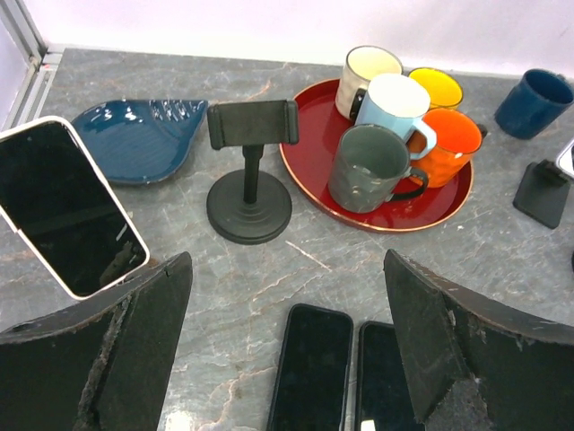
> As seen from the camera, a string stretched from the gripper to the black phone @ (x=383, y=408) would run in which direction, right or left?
right
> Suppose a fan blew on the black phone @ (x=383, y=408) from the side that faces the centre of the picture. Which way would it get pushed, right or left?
right
